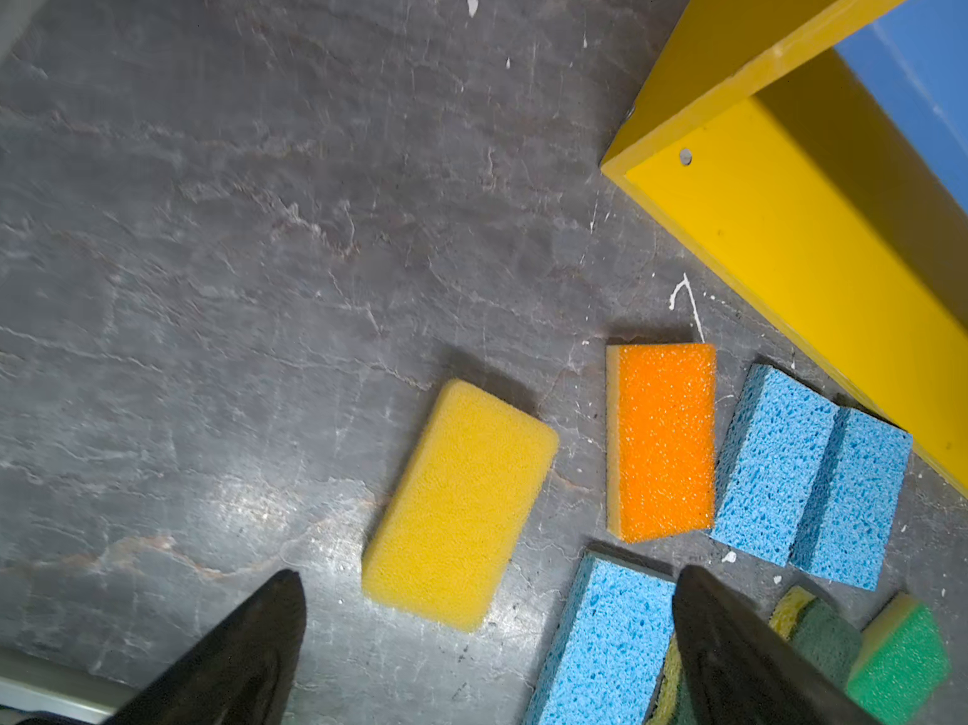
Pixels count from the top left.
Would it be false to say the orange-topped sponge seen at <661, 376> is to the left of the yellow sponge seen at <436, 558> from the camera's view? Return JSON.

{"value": "yes"}

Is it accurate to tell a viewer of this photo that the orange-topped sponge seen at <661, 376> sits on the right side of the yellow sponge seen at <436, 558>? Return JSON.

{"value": "yes"}

